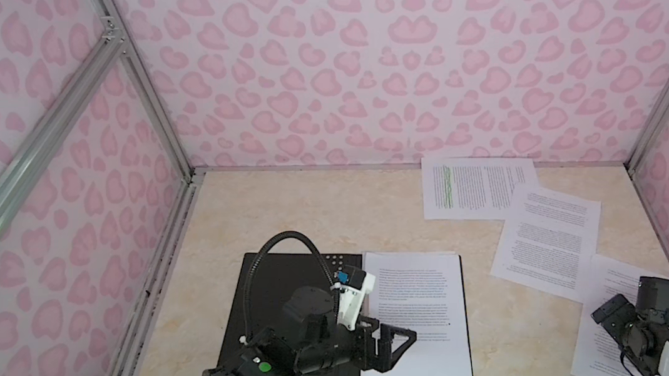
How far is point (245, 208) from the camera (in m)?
1.159
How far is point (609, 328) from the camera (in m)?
0.824
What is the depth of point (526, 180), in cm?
120.9
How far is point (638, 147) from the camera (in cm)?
121.8
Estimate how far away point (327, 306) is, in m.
0.626
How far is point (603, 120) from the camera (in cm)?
116.3
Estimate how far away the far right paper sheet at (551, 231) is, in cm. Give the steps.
True size ≈ 22.1 cm
Edge pixels: (503, 227), (599, 235)
Size in pixels = √((599 - 503)² + (235 - 227)²) = 96 px
Focal length ≈ 470 px
Distance from the camera = focal length × true size / size in pixels = 470 × 22.1 / 96 = 108.2 cm
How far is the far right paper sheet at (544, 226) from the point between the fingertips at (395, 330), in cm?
51.5
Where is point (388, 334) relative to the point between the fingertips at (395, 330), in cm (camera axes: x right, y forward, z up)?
-1.2, -9.9, 1.9
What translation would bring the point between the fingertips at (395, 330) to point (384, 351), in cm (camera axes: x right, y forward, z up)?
-1.7, -10.3, -0.4
